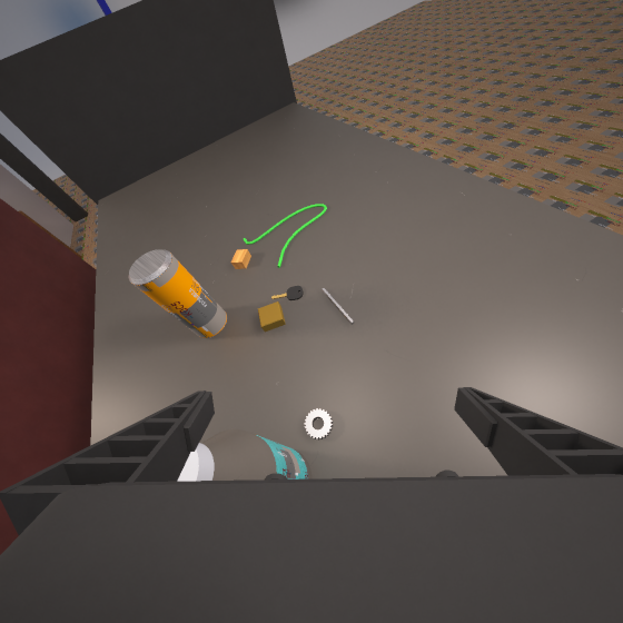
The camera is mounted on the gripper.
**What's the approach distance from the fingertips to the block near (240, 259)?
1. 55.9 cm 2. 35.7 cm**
2

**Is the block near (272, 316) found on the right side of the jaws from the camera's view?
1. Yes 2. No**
2

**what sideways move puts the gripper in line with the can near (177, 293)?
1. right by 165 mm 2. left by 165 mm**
2

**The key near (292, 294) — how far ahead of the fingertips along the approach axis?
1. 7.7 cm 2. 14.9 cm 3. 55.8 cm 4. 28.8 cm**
4

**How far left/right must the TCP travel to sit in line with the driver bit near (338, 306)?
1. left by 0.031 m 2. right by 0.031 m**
2

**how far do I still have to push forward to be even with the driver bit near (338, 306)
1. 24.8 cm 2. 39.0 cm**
1

